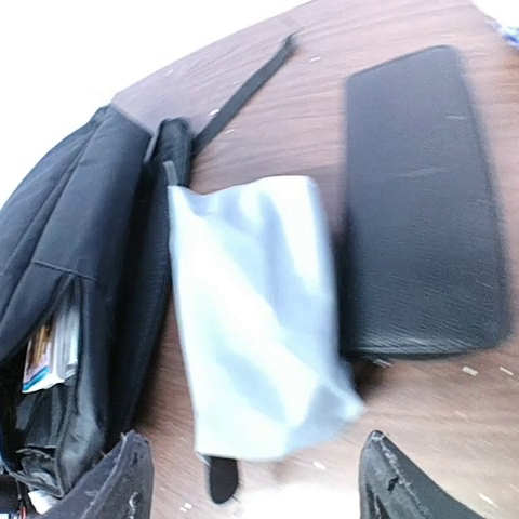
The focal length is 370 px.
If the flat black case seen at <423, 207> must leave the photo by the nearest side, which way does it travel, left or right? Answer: right
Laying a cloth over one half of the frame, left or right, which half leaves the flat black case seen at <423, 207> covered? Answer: right
